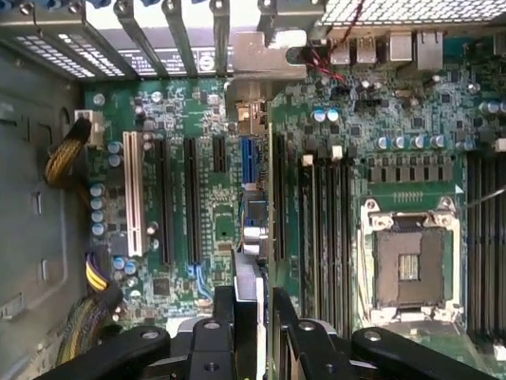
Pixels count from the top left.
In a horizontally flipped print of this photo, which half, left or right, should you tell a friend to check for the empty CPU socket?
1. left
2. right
1
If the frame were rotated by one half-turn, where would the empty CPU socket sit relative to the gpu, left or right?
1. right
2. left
2
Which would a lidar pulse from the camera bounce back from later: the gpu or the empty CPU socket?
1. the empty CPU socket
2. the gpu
1
